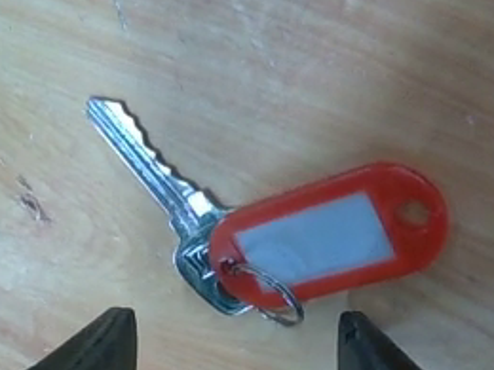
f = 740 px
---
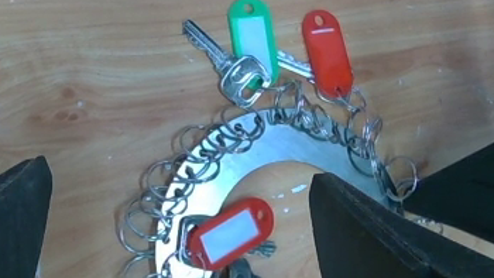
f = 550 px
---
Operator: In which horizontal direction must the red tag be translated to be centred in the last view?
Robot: Left
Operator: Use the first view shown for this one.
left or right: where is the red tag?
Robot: Right
